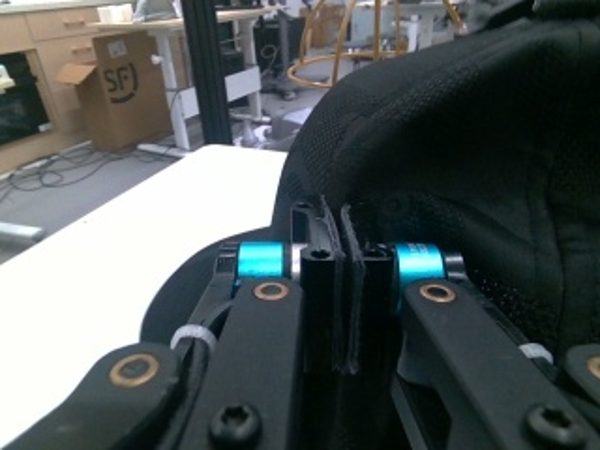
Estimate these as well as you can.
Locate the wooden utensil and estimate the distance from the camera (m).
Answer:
I can't spot any wooden utensil.
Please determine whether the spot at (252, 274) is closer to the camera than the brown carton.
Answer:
Yes.
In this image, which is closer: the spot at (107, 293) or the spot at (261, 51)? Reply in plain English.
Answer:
The spot at (107, 293) is closer.
